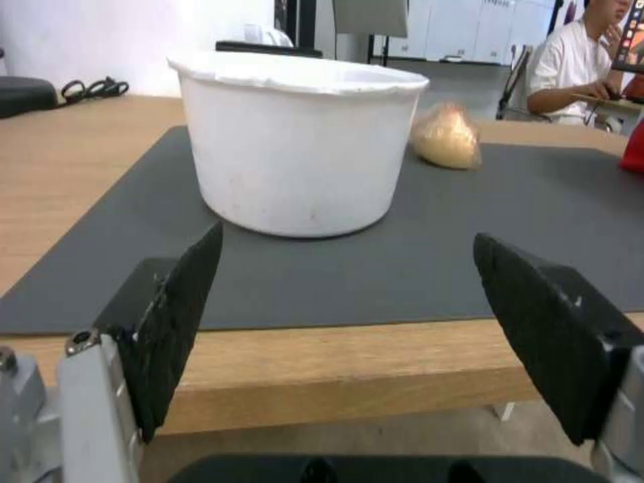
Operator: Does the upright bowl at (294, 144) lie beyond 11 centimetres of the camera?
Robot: yes
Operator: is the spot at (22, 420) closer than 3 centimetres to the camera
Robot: no
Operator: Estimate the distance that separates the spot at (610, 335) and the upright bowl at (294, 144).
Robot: around 19.2 centimetres
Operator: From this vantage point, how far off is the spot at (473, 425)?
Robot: around 112.8 centimetres
